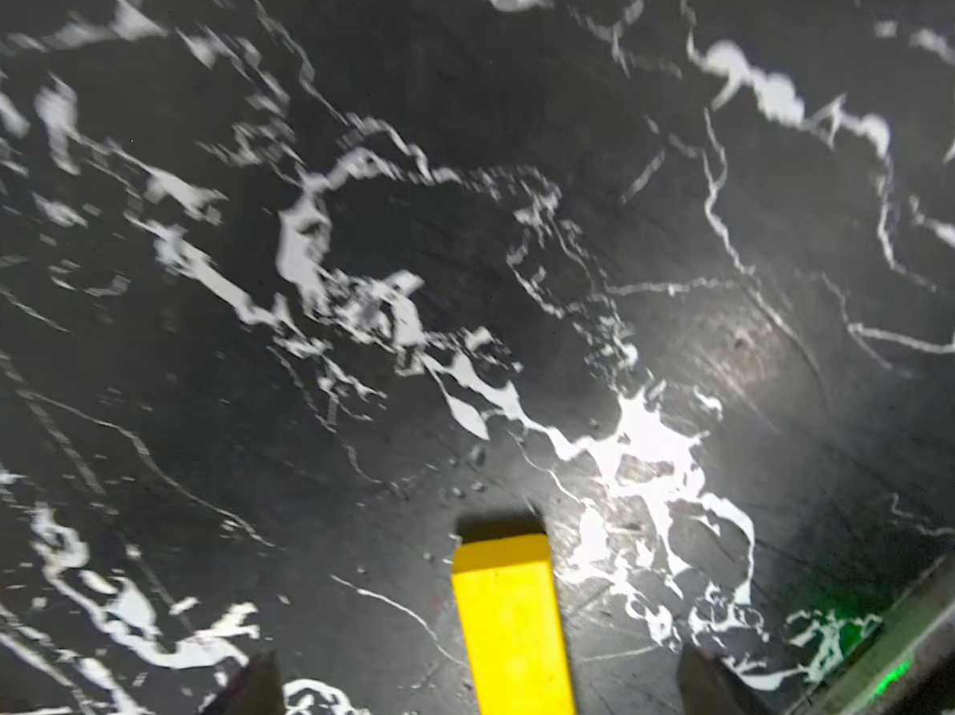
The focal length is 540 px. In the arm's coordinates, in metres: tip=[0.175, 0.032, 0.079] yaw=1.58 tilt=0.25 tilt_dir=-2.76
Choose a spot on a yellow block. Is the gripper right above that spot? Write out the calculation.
Yellow block: pixel (504, 574)
Going straight down, the gripper lands at: (516, 481)
Offset right in the picture ~ -0.003 m
Offset up in the picture ~ -0.021 m
Picture right, in the arm's axes = (cos(yaw), sin(yaw)) = (cos(1.58), sin(1.58)) = (-0.009, 1.000)
Picture up, in the arm's axes = (-sin(yaw), cos(yaw)) = (-1.000, -0.009)
Move = offset right * picture right + offset up * picture up = -0.003 * (-0.009, 1.000) + (-0.021) * (-1.000, -0.009) = (0.021, -0.003) m
Target = tip + move = (0.175, 0.032) + (0.021, -0.003) = (0.196, 0.029) m
Distance to move = sqrt(0.021**2 + (-0.003)**2) = 0.021 m
Lined up (within 0.02 m)? 0.021 >= 0.02, so no
